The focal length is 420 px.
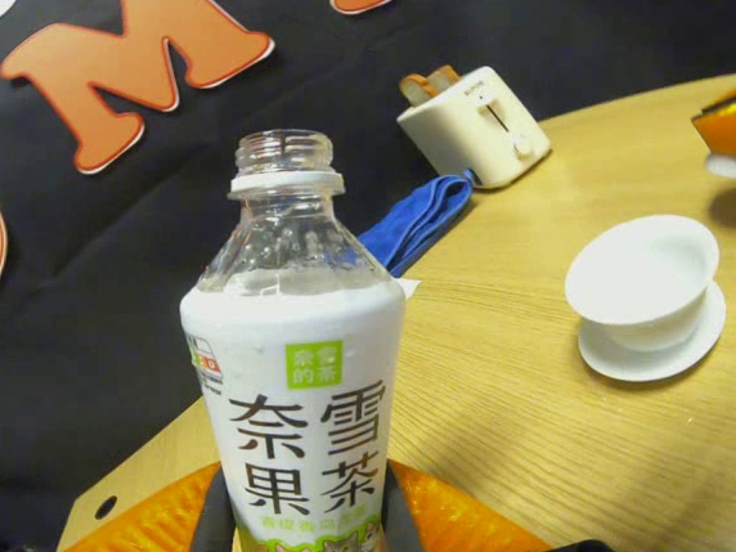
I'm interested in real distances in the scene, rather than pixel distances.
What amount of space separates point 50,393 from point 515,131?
0.869 metres

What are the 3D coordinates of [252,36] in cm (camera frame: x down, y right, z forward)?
(-46.2, -17.4, 56.4)

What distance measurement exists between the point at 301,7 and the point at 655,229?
27.95 inches

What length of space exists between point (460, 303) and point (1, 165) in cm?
70.8

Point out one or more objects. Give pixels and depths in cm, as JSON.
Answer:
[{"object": "open white teacup", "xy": [641, 279], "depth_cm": 18.8}, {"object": "capless bottle", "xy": [299, 399], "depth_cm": 9.1}]

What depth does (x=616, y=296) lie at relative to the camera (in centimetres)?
18.9

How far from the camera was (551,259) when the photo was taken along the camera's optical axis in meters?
0.364

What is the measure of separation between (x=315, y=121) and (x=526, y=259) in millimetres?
447

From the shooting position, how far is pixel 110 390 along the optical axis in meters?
0.570

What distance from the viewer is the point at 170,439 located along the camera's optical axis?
52.0cm

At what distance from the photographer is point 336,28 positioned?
2.064 feet

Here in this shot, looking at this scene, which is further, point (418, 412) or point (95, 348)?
point (95, 348)

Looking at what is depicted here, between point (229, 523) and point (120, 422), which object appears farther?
point (120, 422)

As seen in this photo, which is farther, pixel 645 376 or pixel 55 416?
pixel 55 416

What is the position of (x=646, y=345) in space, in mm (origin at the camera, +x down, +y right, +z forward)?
(40, 156, 186)

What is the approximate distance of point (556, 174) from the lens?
1.708 ft

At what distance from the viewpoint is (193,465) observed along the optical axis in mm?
407

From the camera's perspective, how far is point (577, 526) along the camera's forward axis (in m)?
0.141
